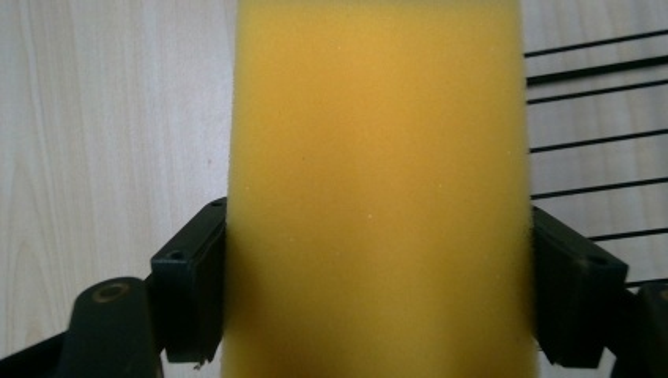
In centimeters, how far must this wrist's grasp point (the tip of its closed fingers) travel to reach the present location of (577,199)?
11.1

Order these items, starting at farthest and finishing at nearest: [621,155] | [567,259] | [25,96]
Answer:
[25,96], [621,155], [567,259]

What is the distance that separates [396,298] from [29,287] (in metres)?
0.203

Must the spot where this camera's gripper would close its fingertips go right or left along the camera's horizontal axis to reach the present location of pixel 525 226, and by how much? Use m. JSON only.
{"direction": "right", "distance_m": 0.033}

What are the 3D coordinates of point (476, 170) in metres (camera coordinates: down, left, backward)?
(-0.004, -0.029, -0.069)

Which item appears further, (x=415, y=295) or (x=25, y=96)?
(x=25, y=96)

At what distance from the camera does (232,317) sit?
0.247 ft

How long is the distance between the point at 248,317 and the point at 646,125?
188 mm

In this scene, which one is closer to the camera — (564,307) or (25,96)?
(564,307)

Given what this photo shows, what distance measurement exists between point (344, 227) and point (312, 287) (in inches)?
0.54

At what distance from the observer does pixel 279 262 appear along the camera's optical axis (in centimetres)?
7.0

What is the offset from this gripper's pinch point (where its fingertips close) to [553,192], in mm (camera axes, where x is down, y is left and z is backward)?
(-5, -92, -44)

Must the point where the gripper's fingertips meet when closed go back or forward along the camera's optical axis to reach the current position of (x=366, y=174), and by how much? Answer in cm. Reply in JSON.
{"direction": "back", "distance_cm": 4.4}

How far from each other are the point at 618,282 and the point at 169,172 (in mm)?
177

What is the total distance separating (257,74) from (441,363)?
0.229 feet

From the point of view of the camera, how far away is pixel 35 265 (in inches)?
6.92

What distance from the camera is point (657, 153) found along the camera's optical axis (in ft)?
0.502

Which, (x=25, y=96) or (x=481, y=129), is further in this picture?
(x=25, y=96)

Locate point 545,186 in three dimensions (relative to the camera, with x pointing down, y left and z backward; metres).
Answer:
(-0.001, -0.098, -0.156)

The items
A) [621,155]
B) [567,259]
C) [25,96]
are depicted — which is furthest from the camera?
[25,96]

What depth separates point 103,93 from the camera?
0.585ft

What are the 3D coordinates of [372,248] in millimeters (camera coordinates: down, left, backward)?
(12, -8, -68)

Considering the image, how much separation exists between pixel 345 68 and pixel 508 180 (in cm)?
4.1

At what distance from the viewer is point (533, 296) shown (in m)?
0.075

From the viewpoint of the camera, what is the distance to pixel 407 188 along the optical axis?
0.068 meters

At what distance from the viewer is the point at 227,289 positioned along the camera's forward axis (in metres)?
0.076

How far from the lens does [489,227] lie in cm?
7.0
